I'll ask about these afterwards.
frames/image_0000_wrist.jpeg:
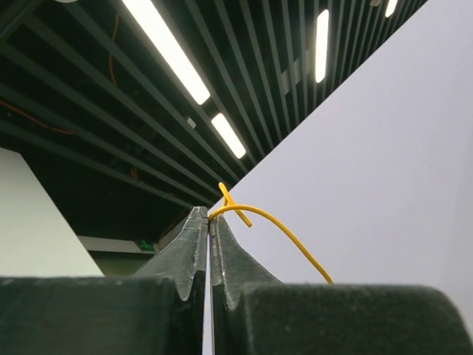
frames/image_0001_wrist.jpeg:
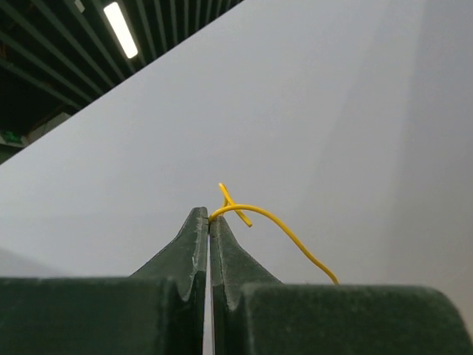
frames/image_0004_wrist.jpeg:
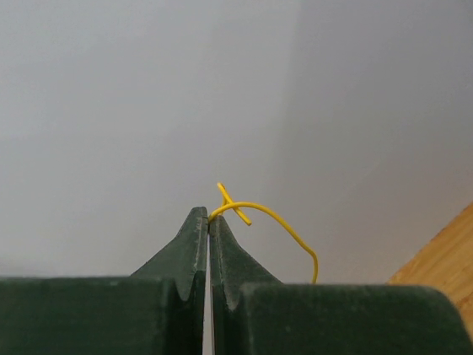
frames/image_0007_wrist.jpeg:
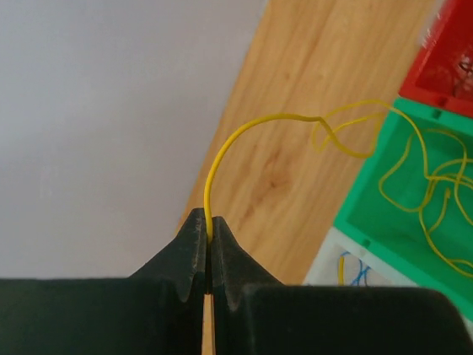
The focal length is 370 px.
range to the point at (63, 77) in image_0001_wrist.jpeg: 2.77 m
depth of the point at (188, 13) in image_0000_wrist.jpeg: 1.92 m
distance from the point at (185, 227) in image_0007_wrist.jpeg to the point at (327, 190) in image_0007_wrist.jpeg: 0.33 m
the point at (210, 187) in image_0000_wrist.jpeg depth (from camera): 3.60 m
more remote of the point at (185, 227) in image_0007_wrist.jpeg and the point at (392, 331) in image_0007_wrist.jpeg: The point at (185, 227) in image_0007_wrist.jpeg
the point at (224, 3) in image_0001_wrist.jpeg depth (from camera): 3.54 m
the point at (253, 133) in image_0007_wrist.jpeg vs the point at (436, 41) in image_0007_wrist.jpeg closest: The point at (436, 41) in image_0007_wrist.jpeg
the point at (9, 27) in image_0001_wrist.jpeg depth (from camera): 1.99 m
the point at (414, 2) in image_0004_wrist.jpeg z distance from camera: 0.69 m
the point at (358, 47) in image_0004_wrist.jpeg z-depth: 0.67 m
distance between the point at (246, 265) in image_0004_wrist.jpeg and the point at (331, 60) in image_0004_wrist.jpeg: 0.63 m
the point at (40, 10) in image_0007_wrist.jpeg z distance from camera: 0.37 m
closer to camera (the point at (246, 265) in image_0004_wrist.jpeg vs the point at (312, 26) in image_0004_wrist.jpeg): The point at (246, 265) in image_0004_wrist.jpeg
